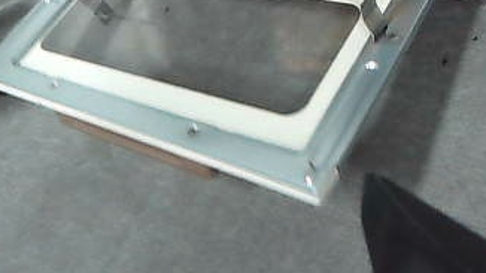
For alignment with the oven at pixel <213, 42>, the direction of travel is right.
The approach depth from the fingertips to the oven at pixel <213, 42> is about 0.351m.
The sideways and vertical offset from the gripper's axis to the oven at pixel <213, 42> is 0.039m right and 0.109m down.
